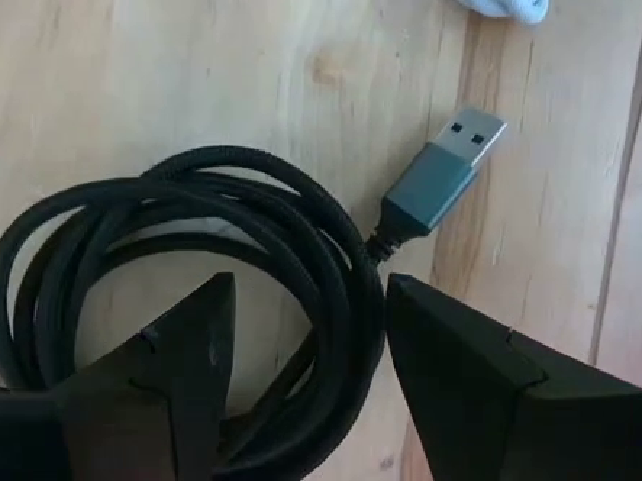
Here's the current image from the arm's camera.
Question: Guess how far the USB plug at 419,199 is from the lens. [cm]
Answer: 11.1 cm.

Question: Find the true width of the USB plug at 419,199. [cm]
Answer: 1.3 cm.

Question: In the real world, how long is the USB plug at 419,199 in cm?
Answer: 4.3 cm.

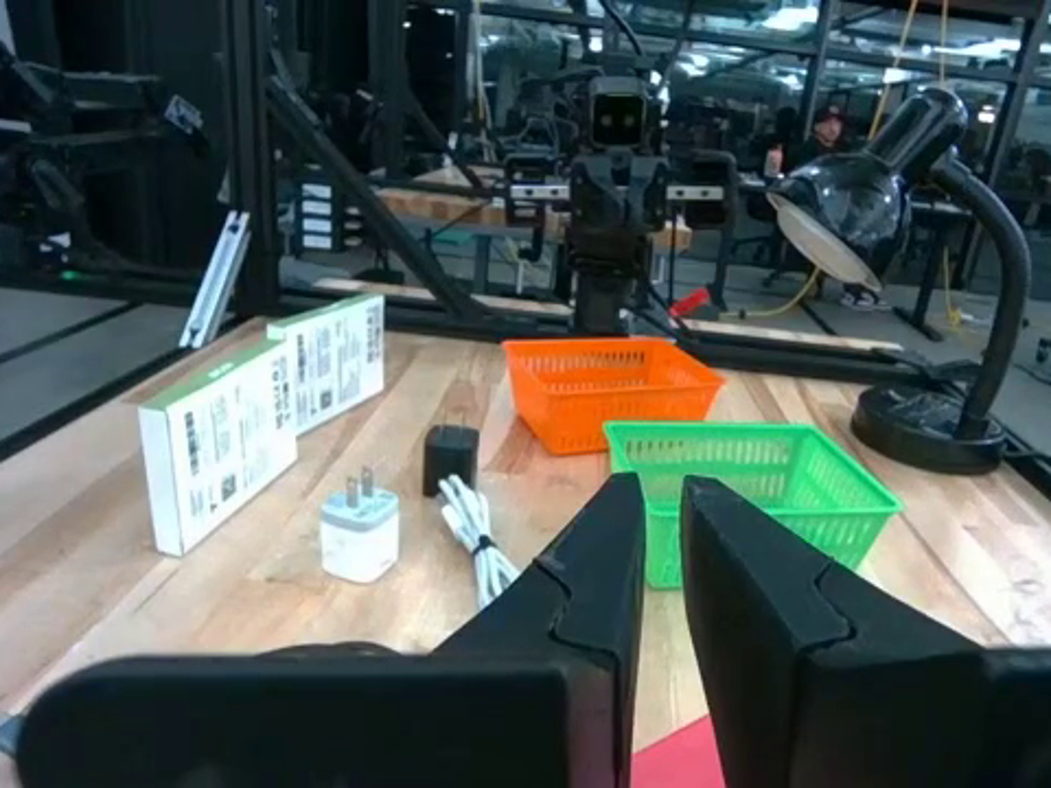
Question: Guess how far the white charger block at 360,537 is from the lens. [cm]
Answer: 36.2 cm.

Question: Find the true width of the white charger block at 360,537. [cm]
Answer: 3.9 cm.

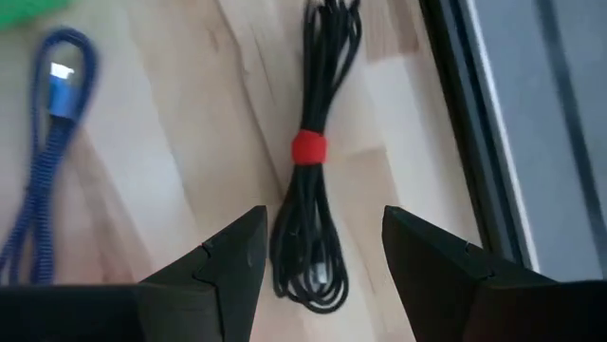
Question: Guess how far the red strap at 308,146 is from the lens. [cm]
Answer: 17.8 cm.

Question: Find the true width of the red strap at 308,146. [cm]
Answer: 2.0 cm.

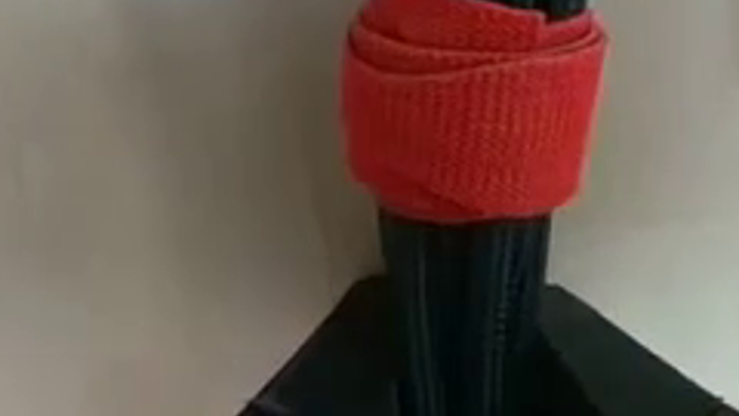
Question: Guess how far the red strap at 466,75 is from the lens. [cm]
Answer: 7.9 cm.

